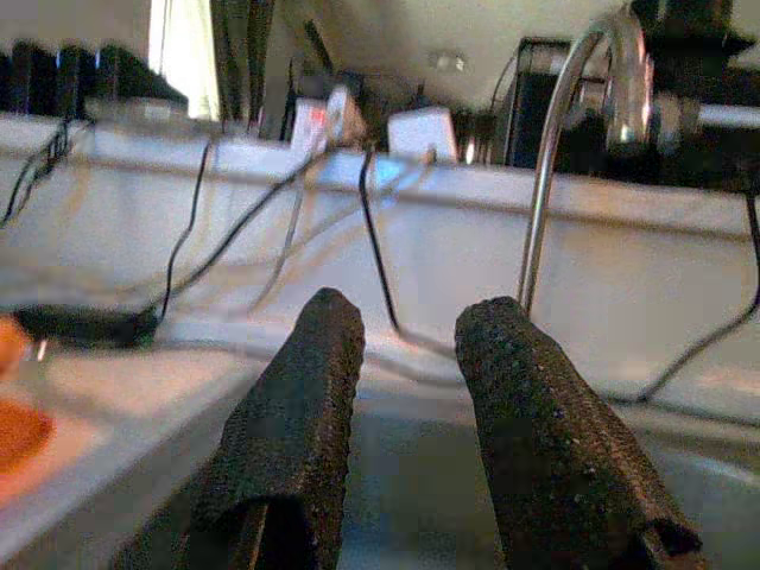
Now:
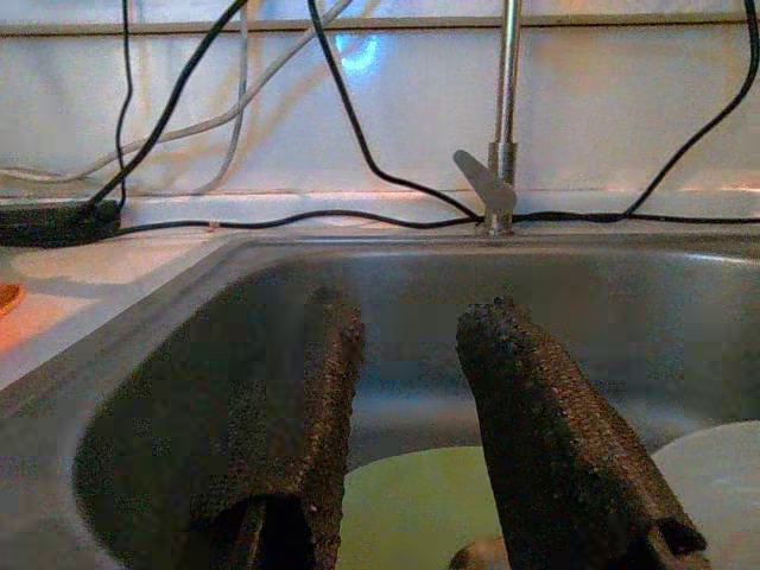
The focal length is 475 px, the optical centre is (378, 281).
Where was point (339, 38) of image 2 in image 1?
[384, 204]
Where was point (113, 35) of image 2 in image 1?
[188, 175]
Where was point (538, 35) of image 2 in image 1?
[564, 226]
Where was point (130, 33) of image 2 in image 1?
[203, 176]
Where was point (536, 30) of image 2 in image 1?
[562, 222]
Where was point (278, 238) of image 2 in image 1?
hidden
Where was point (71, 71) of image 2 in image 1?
[147, 198]
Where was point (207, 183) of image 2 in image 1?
[242, 309]
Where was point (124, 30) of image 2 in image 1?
[199, 172]
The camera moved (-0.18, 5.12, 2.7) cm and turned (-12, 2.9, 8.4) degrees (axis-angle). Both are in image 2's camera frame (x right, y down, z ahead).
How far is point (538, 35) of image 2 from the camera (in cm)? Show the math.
In image 1: (564, 226)
Lens distortion: small
Corrected for the turn = (564, 226) rotated by (12, -2.9, -8.4) degrees = (528, 97)
Shift in y = 97 - 35 = 62 px
Pixels from centre = 97 - 281 = -184 px
Depth = (focal length * move down - pixels from centre * move ahead) / shift = (475 * 5.12 - (-184) * 2.7) / 62 = (2432 - (-496.8)) / 62 = 2928.8 / 62 = 47.2 cm
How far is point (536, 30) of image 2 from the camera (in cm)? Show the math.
In image 1: (562, 222)
Lens distortion: small
Corrected for the turn = (562, 222) rotated by (12, -2.9, -8.4) degrees = (526, 93)
Shift in y = 93 - 30 = 63 px
Pixels from centre = 93 - 281 = -188 px
Depth = (focal length * move down - pixels from centre * move ahead) / shift = (475 * 5.12 - (-188) * 2.7) / 63 = (2432 - (-507.6)) / 63 = 2939.6 / 63 = 46.7 cm
